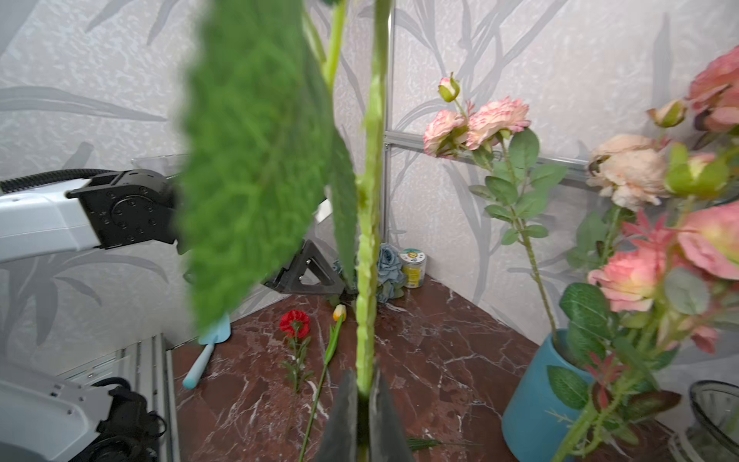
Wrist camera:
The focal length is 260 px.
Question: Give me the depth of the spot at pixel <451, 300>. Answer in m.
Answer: 0.752 m

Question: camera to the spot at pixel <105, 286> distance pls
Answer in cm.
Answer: 57.2 cm

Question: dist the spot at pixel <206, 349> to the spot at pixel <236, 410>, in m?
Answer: 0.173 m

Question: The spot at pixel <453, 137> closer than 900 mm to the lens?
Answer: Yes

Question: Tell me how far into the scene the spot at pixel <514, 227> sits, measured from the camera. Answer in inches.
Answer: 13.7 in

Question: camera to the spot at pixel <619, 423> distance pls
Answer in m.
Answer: 0.208 m

